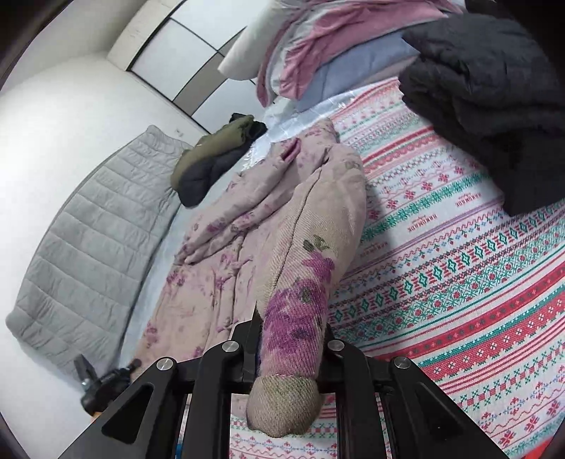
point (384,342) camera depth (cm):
19.2
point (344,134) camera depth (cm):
46.5
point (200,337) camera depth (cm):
34.7
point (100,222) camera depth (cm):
82.0
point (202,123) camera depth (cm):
205.7
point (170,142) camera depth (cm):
145.8
